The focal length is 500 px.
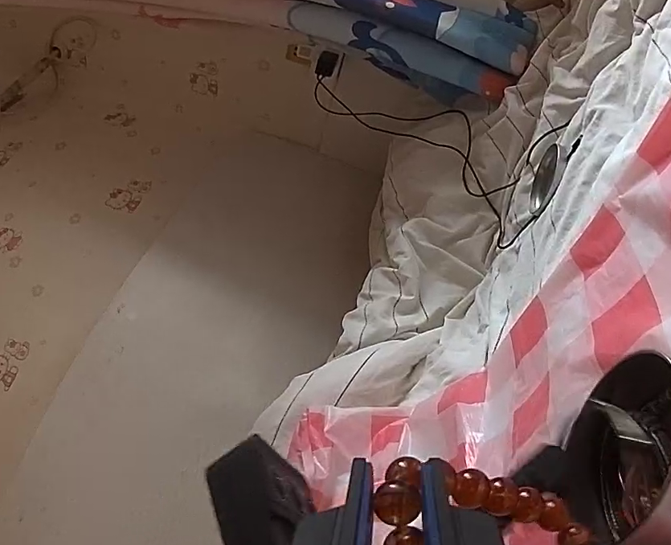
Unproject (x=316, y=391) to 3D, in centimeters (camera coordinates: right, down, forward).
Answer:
(-2.6, 15.0, 61.7)

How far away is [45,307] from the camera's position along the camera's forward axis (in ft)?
3.214

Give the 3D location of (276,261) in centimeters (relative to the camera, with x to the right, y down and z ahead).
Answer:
(-13.8, -2.7, 114.6)

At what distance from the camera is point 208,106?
1413mm

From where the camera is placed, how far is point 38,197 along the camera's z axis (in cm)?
117.6

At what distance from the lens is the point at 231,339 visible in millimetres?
1004

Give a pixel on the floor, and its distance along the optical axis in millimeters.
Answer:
(153, 379), 922 millimeters

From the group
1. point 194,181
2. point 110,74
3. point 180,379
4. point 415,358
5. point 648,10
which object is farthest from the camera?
point 110,74

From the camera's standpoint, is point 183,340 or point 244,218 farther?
point 244,218

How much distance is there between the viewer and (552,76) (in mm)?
667

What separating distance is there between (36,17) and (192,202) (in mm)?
1009

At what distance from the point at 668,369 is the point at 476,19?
0.823 meters

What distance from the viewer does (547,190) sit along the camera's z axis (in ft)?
1.956

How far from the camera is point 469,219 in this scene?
2.757 feet

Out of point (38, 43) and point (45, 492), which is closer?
point (45, 492)

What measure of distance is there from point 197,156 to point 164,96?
292 millimetres

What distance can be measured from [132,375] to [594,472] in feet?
2.931

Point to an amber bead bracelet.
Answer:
(498,499)

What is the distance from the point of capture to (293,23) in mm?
904
